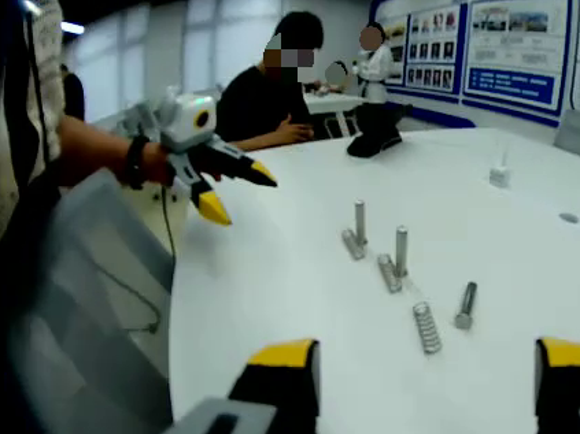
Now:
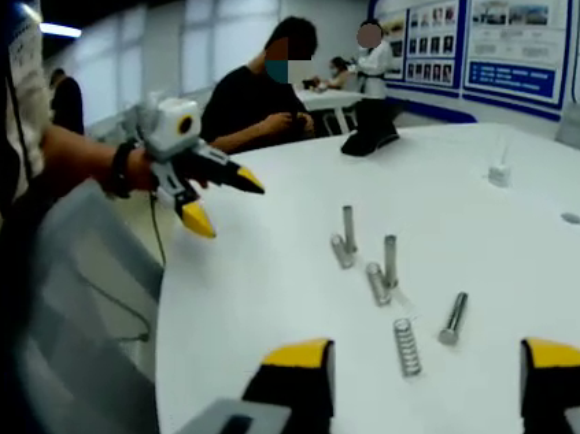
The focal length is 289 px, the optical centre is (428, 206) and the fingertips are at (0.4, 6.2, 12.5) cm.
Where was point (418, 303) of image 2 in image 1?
[427, 291]
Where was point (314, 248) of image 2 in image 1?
[324, 241]
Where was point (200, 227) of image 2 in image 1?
[216, 215]
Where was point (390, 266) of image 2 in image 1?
[400, 257]
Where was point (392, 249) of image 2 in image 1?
[404, 242]
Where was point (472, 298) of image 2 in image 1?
[481, 287]
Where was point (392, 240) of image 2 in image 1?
[404, 234]
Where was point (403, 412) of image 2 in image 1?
[420, 391]
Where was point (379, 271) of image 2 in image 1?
[389, 262]
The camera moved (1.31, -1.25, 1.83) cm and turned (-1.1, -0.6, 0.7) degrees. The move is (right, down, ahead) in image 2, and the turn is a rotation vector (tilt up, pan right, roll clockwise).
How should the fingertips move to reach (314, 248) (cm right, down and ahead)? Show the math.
In image 1: (324, 241)
Lens distortion: too large to triangulate
Estimated depth ≈ 33.3 cm
Right of the camera ≈ -14.0 cm
Down from the camera ≈ 5.1 cm
From the fingertips = (right, down, depth) - fingertips = (-14.0, 5.1, 33.3) - (0.4, 6.2, 12.5) = (-14.4, -1.1, 20.8) cm
If I closed now, would that point be between the fingertips? no
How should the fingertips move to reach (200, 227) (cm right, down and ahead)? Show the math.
In image 1: (216, 215)
Lens distortion: too large to triangulate
Estimated depth ≈ 23.2 cm
Right of the camera ≈ -23.7 cm
Down from the camera ≈ 2.2 cm
From the fingertips = (right, down, depth) - fingertips = (-23.7, 2.2, 23.2) - (0.4, 6.2, 12.5) = (-24.1, -4.0, 10.7) cm
If I closed now, would that point be between the fingertips? no
